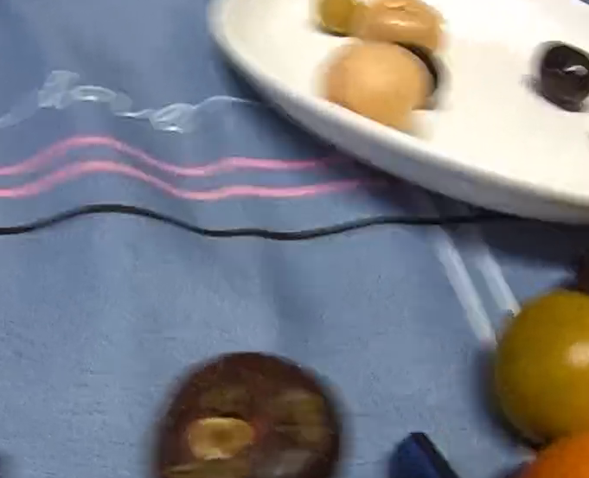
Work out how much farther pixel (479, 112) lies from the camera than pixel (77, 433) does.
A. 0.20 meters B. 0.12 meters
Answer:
B
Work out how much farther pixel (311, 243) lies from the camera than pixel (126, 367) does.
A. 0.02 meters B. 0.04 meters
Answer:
B
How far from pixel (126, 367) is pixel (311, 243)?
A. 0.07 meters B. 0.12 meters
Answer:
A
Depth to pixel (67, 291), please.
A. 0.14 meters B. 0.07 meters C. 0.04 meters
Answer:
A
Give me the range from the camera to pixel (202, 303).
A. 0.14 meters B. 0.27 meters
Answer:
A
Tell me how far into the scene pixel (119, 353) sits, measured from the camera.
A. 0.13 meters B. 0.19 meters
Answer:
A
